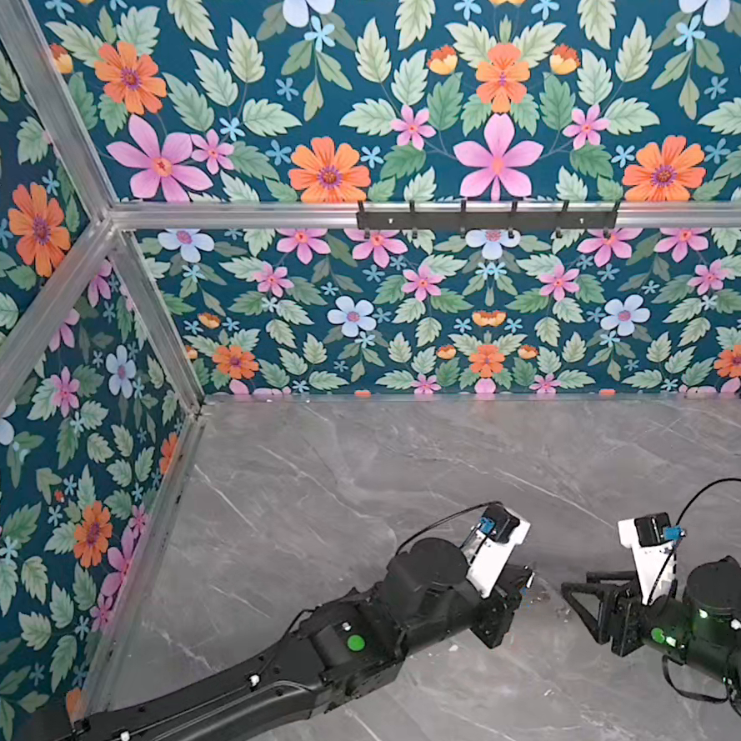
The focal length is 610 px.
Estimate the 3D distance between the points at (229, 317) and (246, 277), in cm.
10.1
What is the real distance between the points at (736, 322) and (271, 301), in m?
0.856
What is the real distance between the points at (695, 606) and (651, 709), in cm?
37.9
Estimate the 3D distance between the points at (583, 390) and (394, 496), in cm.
45.6
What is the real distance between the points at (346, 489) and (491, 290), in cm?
43.8
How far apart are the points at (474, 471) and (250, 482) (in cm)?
40.7
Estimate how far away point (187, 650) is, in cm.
91.2
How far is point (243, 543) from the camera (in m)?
1.028
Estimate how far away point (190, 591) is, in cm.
97.4
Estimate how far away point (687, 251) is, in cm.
102.3
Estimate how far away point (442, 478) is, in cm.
111.5
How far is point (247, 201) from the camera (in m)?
0.943
